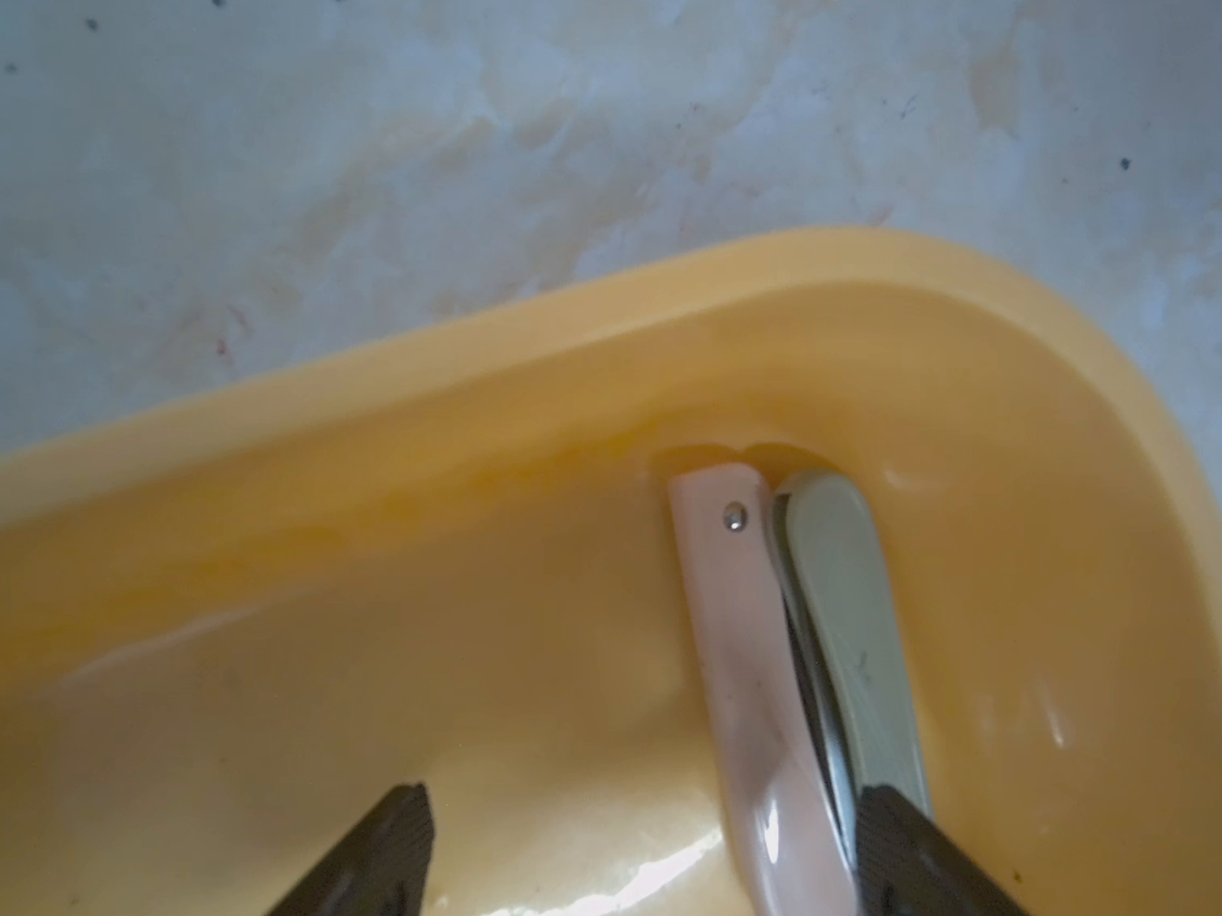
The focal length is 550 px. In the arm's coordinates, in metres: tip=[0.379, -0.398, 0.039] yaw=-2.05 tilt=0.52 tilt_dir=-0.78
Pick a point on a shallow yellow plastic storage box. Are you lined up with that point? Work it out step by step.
Shallow yellow plastic storage box: at (324, 584)
Spot straight below the gripper: (610, 760)
Error right in the image ≈ -0.052 m
Error up in the image ≈ 0.033 m
Image right, in the arm's axes = (cos(yaw), sin(yaw)) = (cos(-2.05), sin(-2.05)) = (-0.461, -0.887)
Image up, in the arm's axes = (-sin(yaw), cos(yaw)) = (0.887, -0.461)
Move = error right × image right + error up × image up = -0.052 × (-0.461, -0.887) + 0.033 × (0.887, -0.461) = (0.053, 0.031) m
Target = tip + move = (0.379, -0.398) + (0.053, 0.031) = (0.432, -0.367) m
Distance to move = √(0.053² + 0.031²) = 0.061 m
Lined up (within 0.02 m)? 0.061 ≥ 0.02, so no
